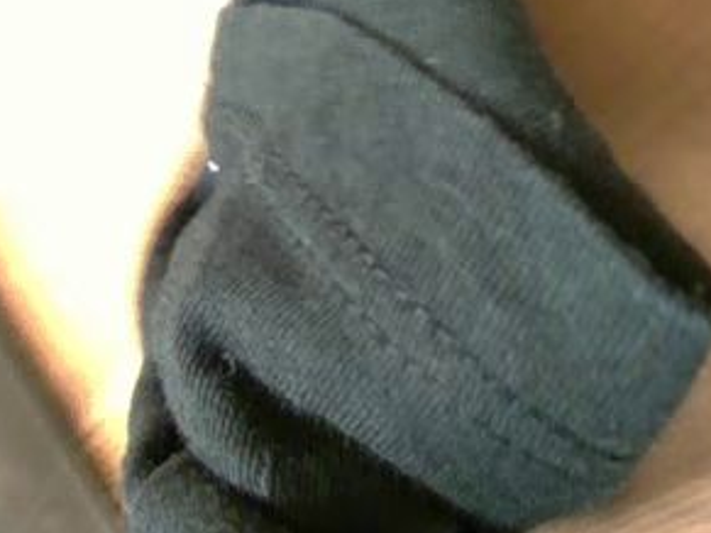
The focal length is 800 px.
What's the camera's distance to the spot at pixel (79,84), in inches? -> It's 11.4 inches away.
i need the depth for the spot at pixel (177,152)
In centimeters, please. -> That's 26.2 centimeters.
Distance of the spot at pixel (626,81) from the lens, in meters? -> Approximately 0.162 meters.
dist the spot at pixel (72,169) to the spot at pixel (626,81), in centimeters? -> Looks like 22.3 centimeters.
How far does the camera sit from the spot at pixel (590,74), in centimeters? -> Its depth is about 16.7 centimeters.
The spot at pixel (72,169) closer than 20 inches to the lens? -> Yes
